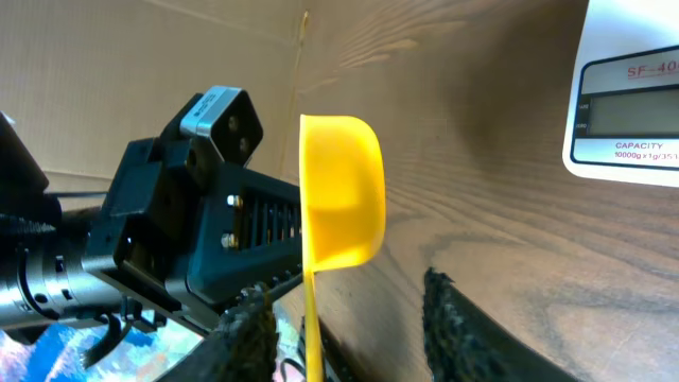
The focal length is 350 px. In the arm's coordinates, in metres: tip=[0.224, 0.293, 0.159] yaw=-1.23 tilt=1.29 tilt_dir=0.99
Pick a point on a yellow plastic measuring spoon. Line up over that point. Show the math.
Yellow plastic measuring spoon: at (341, 154)
Going straight down, the gripper lands at: (668, 333)
Gap right in the image ~ -0.010 m
Gap up in the image ~ 0.059 m
Image right, in the arm's axes = (cos(yaw), sin(yaw)) = (cos(-1.23), sin(-1.23)) = (0.334, -0.942)
Image up, in the arm's axes = (-sin(yaw), cos(yaw)) = (0.942, 0.334)
Move = gap right * image right + gap up * image up = -0.010 * (0.334, -0.942) + 0.059 * (0.942, 0.334) = (0.052, 0.029) m
New position = tip + move = (0.224, 0.293) + (0.052, 0.029) = (0.276, 0.322) m
Length of the move = sqrt(0.052**2 + 0.029**2) = 0.060 m
Lined up already (within 0.02 m)? 0.060 >= 0.02, so no
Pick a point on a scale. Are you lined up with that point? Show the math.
Scale: at (621, 142)
Going straight down, the gripper lands at: (668, 333)
Gap right in the image ~ 0.019 m (measured in the arm's xy plane; from this camera angle, the point appears left of the landing spot)
Gap up in the image ~ 0.088 m
Image right, in the arm's axes = (cos(yaw), sin(yaw)) = (cos(-1.23), sin(-1.23)) = (0.334, -0.942)
Image up, in the arm's axes = (-sin(yaw), cos(yaw)) = (0.942, 0.334)
Move = gap right * image right + gap up * image up = 0.019 * (0.334, -0.942) + 0.088 * (0.942, 0.334) = (0.089, 0.011) m
New position = tip + move = (0.224, 0.293) + (0.089, 0.011) = (0.313, 0.304) m
Length of the move = sqrt(0.089**2 + 0.011**2) = 0.090 m
Lined up (within 0.02 m)? 0.090 >= 0.02, so no
